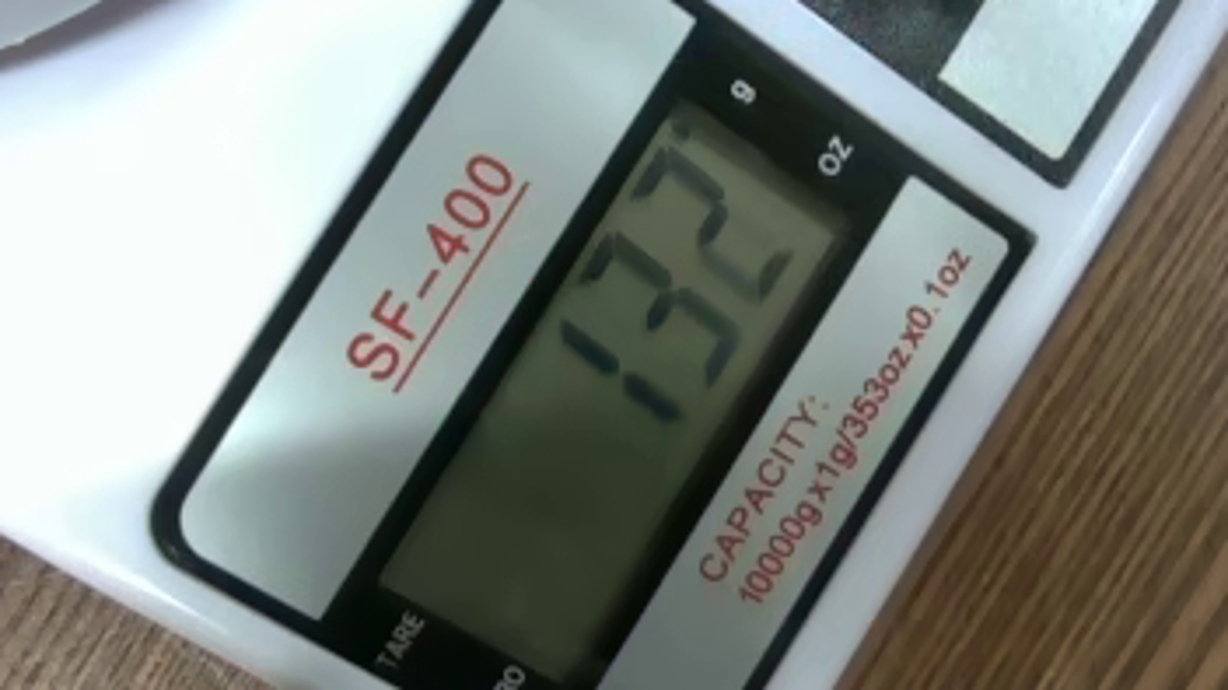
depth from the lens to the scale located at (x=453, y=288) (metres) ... 0.10
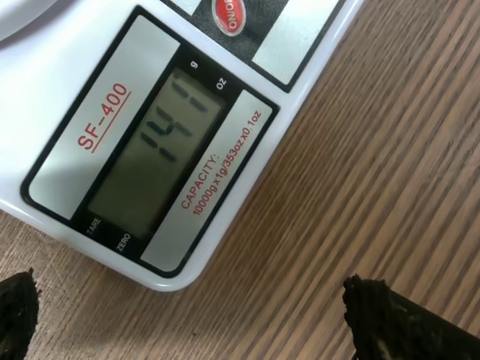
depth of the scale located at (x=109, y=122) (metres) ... 0.10
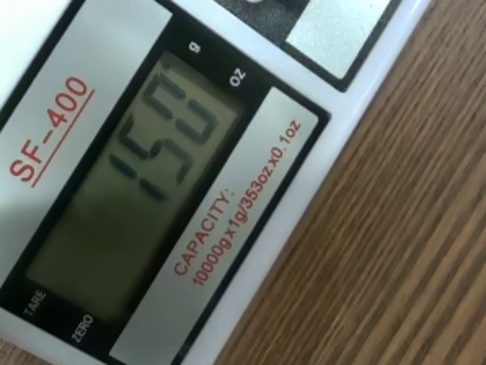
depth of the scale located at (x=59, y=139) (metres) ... 0.10
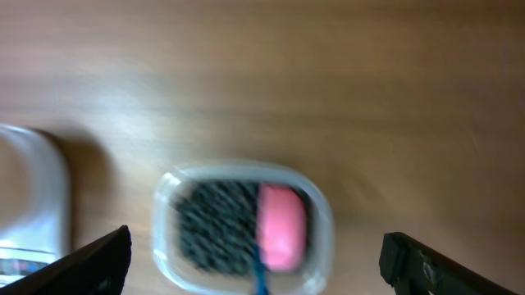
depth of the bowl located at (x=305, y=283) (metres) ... 0.23
